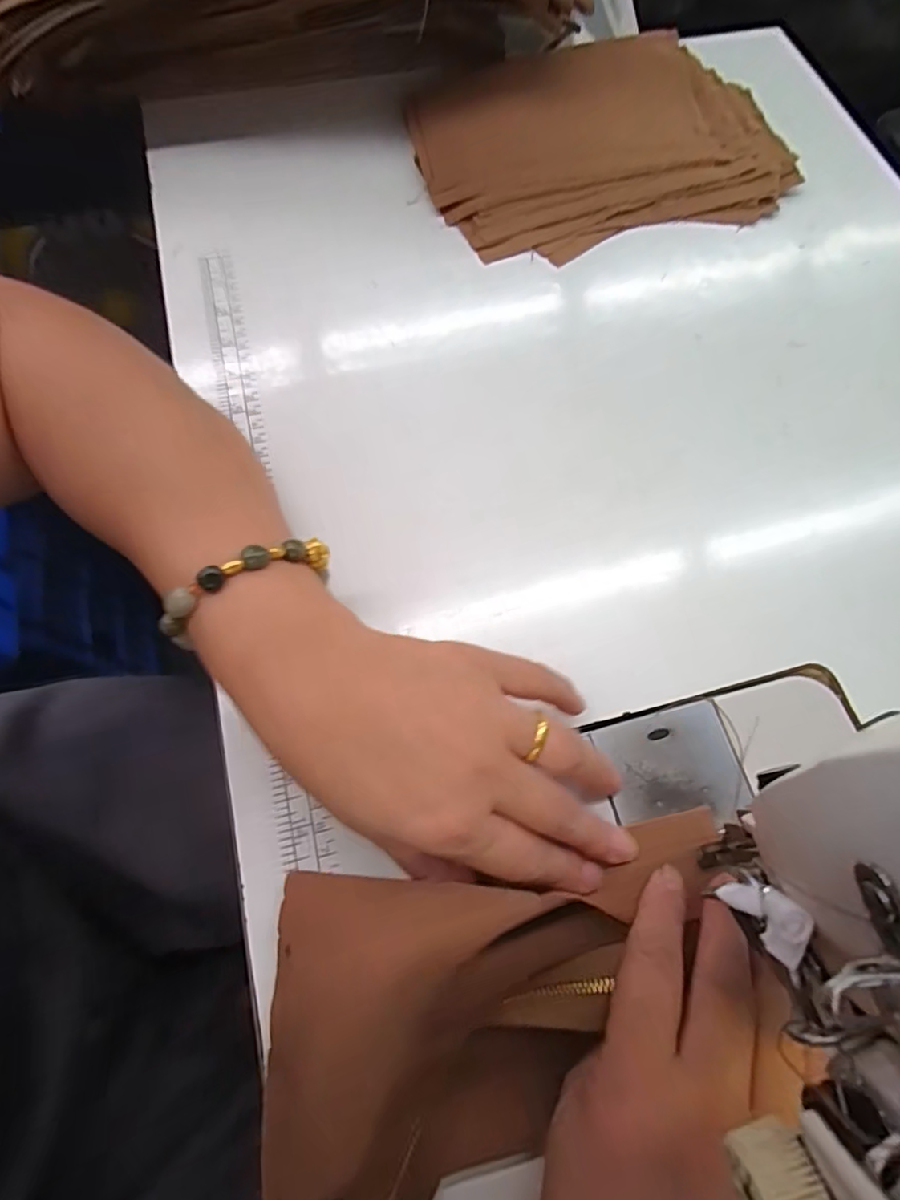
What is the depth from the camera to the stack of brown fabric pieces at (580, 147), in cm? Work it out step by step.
Opposite edges: (427, 192), (764, 117)
True size parallel to the image plane ≈ 24.8 cm
Apparent size = √((764 − 427)² + (192 − 117)²) = 345 px
Focal length ≈ 550 px
Depth = focal length × true size ÷ apparent size = 550 × 24.8 ÷ 345 = 39.5 cm
